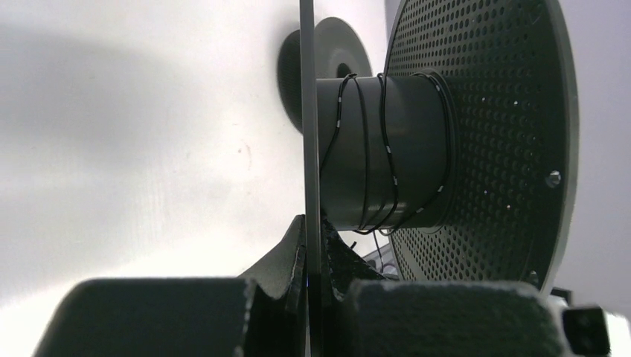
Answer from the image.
(1) What's the depth of the dark perforated plastic spool seen at 493,44 in this frame?
Solution: 0.115 meters.
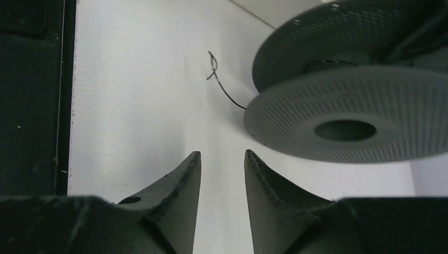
(2) What's the depth of the dark perforated plastic spool seen at 349,33 in this frame?
Solution: 0.178 meters.
